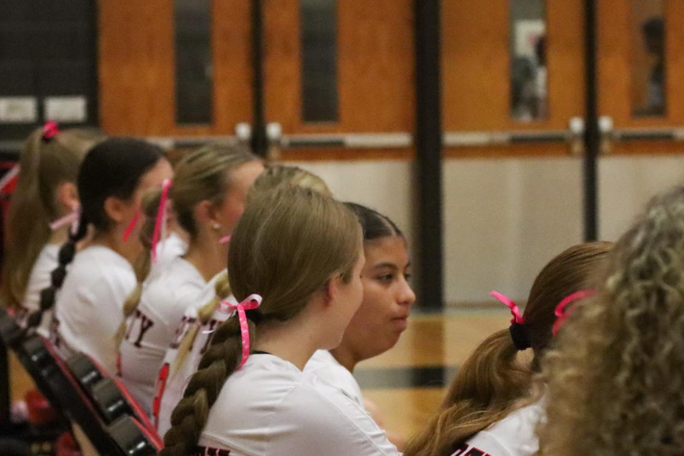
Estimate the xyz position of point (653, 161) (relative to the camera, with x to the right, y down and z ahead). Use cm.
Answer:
(184, -39, 1725)

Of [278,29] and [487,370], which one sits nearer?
[487,370]

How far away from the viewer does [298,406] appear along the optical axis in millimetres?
3936

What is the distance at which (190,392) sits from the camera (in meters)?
4.08

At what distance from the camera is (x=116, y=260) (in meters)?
7.35

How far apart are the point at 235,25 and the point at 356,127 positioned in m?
0.93

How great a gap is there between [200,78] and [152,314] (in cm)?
1047

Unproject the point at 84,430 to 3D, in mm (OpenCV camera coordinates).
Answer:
(-449, 354, 5060)

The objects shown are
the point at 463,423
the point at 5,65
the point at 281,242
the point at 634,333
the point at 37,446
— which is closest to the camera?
the point at 634,333

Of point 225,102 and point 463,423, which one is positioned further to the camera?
point 225,102

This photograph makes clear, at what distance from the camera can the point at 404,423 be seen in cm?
935

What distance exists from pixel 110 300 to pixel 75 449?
0.38 m

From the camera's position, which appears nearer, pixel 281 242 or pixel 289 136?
pixel 281 242

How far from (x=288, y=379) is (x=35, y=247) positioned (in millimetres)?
4582

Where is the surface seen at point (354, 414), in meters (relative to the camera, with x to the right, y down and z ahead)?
(0.02, 0.25, 3.97)

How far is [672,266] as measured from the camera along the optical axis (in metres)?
2.14

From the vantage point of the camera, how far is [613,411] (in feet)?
7.06

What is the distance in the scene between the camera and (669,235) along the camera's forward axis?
2.18 metres

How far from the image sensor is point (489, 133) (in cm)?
1702

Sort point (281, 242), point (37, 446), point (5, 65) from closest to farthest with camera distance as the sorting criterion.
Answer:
point (281, 242) → point (37, 446) → point (5, 65)

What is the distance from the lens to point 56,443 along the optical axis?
8498 millimetres

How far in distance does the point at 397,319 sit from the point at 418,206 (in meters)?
11.9

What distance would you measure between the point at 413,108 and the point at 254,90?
0.95m
